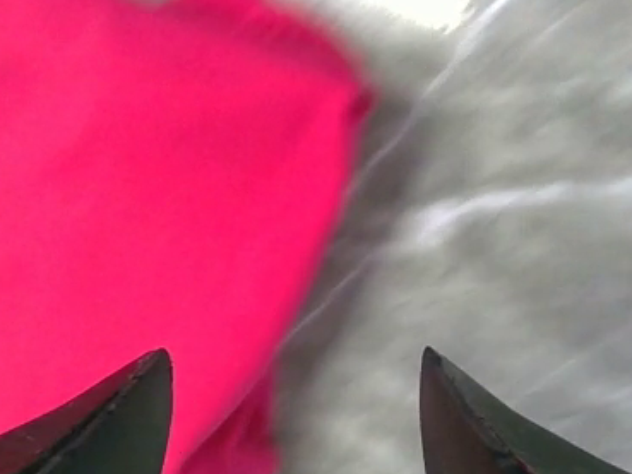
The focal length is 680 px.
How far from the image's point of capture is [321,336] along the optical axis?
0.234 meters

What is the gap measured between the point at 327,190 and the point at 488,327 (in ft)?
0.231

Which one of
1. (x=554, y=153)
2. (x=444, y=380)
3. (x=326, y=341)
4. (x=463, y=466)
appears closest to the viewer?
(x=463, y=466)

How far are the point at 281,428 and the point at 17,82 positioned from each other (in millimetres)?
150

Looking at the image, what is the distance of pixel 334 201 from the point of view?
7.37 inches

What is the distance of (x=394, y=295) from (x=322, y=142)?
0.208 ft

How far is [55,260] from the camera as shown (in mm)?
226

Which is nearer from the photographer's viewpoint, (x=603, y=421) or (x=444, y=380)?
(x=444, y=380)

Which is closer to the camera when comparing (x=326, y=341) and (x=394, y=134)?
(x=394, y=134)

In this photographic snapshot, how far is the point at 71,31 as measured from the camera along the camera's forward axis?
0.678 feet

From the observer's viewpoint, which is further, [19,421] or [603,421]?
[19,421]

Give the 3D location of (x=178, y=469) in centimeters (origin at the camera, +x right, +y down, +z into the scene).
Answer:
(-4.3, 7.4, 20.8)

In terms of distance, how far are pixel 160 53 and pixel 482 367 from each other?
13.8 centimetres

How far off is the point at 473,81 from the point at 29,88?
0.138 m

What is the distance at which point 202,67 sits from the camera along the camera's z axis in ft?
0.638

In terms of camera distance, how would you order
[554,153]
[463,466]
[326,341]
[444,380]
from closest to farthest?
[463,466] < [444,380] < [554,153] < [326,341]

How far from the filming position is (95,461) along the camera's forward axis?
0.097 m

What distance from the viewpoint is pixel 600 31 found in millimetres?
184

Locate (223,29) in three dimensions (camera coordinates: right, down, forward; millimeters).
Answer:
(-27, -59, 198)

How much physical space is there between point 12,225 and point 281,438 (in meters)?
0.123

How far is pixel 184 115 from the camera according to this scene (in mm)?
199

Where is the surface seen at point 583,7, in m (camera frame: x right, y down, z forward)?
(0.072, -0.062, 0.185)

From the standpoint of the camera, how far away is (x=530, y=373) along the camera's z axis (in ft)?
0.687
